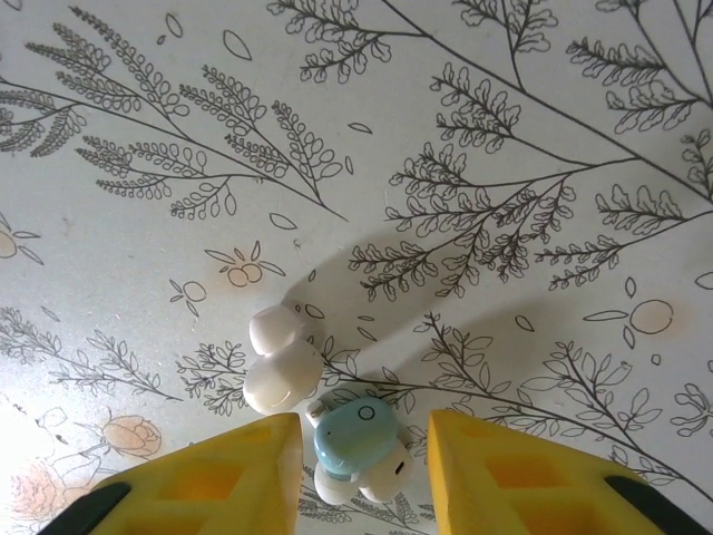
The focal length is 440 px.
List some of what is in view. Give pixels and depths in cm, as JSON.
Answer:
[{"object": "floral table", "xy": [536, 168], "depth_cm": 8.9}, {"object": "white earbud", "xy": [281, 375], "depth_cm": 10.5}]

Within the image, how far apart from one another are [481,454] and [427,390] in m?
0.04

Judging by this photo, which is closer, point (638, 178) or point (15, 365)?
point (638, 178)

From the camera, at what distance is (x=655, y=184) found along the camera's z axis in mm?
87

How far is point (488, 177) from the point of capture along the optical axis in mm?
90

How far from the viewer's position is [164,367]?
0.393ft

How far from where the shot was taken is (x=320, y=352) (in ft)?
0.37

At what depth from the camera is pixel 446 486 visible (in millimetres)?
78

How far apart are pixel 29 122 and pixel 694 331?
0.16 metres

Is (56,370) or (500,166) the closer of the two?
(500,166)

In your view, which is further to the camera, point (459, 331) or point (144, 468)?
point (459, 331)

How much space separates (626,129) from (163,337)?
0.12 metres

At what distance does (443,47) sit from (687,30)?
4.3cm

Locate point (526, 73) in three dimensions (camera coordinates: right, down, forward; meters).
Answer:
(0.032, -0.037, 0.082)

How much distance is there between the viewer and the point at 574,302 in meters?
0.10

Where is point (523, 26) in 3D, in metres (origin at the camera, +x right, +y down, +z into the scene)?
(0.030, -0.044, 0.079)

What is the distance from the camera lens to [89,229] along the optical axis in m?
0.11

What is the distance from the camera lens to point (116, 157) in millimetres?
98
